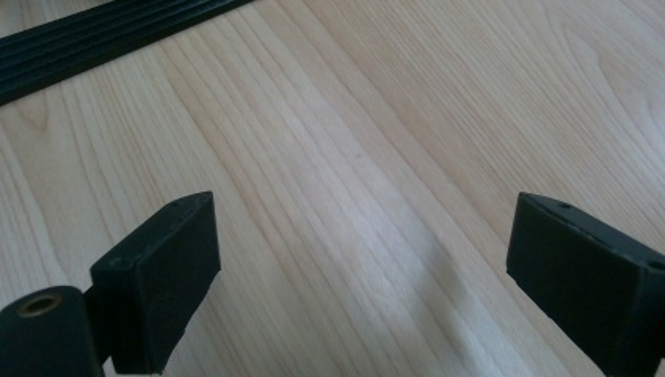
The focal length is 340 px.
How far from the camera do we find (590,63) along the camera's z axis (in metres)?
0.161

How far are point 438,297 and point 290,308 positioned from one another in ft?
0.170

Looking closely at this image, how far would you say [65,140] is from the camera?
0.138 metres

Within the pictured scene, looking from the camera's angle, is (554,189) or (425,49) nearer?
(554,189)

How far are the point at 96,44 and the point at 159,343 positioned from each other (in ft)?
0.477

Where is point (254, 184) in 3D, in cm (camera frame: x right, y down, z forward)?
(-3.0, -0.1, 13.3)

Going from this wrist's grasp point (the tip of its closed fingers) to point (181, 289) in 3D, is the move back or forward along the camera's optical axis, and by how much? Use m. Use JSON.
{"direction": "back", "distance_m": 0.039}

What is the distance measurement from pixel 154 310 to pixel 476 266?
10.6 cm

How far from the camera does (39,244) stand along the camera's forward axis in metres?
0.123

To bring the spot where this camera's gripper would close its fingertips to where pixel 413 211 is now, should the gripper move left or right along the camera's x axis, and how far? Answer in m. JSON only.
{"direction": "right", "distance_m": 0.022}

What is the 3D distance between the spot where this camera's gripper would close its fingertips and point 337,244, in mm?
21

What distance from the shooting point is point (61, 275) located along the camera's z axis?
0.119 m

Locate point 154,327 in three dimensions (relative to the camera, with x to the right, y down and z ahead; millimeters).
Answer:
(-33, 26, 64)

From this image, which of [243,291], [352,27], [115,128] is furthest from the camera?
[352,27]

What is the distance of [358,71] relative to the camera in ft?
0.506

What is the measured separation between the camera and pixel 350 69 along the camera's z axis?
15.4 cm

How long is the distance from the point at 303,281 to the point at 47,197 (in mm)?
103

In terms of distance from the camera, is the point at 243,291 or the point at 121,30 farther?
the point at 121,30

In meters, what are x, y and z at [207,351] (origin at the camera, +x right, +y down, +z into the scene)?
(-0.041, 0.054, 0.112)

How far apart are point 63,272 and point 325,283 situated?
0.093m

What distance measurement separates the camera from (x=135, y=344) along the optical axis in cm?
6.2

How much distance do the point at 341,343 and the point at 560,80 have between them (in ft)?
0.493

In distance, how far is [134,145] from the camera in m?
0.138

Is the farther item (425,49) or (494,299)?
(425,49)

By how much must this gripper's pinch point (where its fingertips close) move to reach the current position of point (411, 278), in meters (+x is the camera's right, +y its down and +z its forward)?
(0.020, 0.026, 0.010)

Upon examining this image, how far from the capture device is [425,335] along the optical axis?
0.116m

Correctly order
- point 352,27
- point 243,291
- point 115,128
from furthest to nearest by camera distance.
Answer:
point 352,27 > point 115,128 > point 243,291
